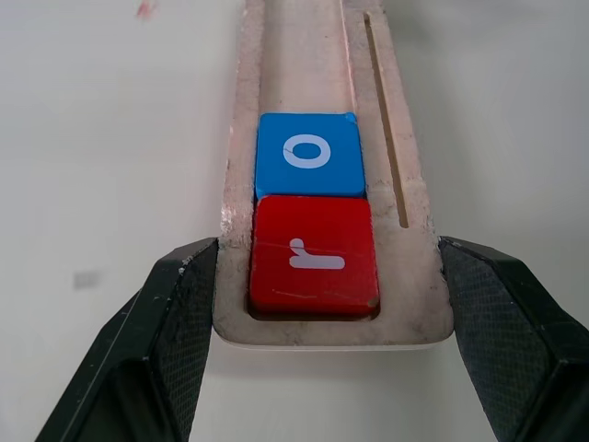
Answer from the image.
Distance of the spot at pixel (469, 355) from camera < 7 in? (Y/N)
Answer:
Y
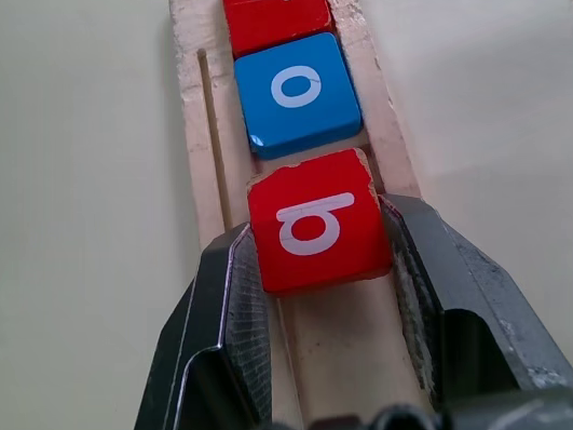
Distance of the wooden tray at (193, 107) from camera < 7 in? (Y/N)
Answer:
Y
